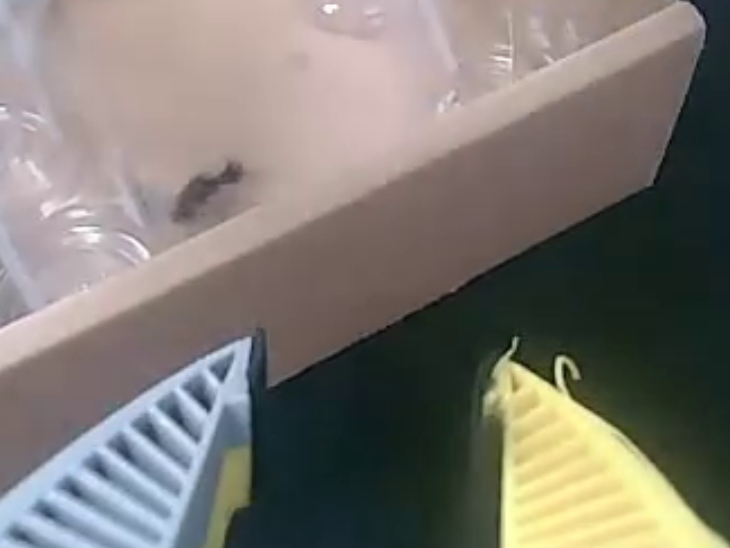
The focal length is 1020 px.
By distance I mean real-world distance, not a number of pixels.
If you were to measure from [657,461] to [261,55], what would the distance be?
0.448 ft

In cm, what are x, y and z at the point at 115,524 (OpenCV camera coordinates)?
(-2.2, 2.2, 9.4)

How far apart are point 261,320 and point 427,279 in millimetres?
42

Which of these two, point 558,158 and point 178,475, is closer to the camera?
point 178,475

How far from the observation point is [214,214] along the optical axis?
0.234 meters

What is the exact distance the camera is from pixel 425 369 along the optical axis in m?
0.216

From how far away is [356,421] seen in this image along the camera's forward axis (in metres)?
0.211

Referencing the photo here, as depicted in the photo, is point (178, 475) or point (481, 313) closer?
point (178, 475)

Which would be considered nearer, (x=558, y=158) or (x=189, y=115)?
(x=558, y=158)

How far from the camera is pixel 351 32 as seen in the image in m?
0.262

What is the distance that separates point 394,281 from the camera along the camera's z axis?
0.671 ft

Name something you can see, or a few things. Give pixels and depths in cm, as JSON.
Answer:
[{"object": "cardboard box", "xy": [340, 241], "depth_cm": 17.9}]

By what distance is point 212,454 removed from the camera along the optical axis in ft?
0.352

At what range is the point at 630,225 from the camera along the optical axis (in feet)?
0.763

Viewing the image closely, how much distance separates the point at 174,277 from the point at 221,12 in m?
0.129

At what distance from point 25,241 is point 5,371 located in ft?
0.101

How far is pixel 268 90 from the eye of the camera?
25.3cm

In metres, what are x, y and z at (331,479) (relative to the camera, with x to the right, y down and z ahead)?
(-0.007, 0.040, 0.206)
